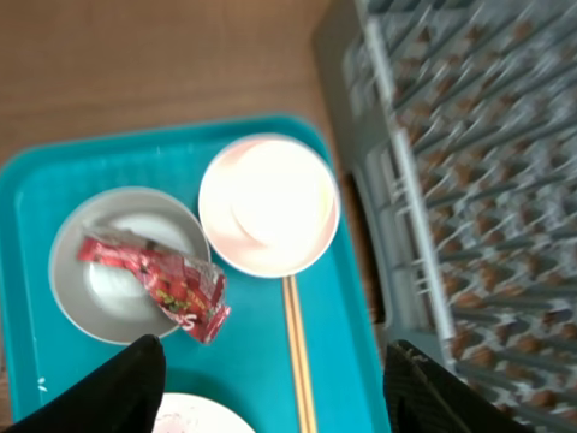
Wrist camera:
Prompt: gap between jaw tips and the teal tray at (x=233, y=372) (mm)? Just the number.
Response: 272

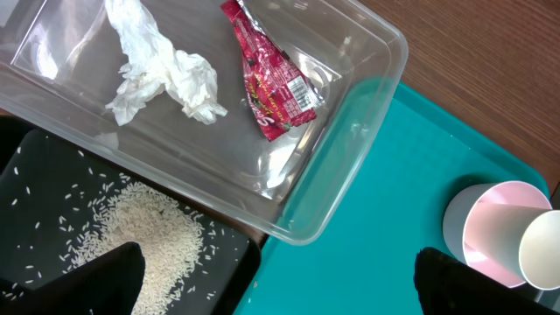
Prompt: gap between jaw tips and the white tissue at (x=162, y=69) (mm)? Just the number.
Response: 205

